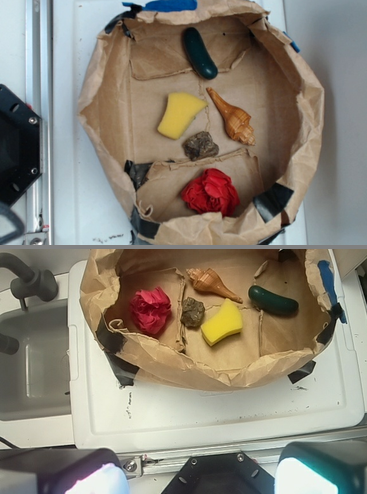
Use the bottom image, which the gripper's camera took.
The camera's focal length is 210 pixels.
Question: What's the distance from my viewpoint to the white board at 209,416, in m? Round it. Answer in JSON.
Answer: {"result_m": 0.28}

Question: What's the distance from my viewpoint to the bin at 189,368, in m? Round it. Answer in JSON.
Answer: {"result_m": 0.16}

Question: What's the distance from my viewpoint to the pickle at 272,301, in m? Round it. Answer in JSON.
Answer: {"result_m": 0.27}

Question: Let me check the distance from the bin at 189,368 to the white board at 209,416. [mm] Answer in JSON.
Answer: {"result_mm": 134}

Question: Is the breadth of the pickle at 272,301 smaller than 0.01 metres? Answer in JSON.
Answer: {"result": false}

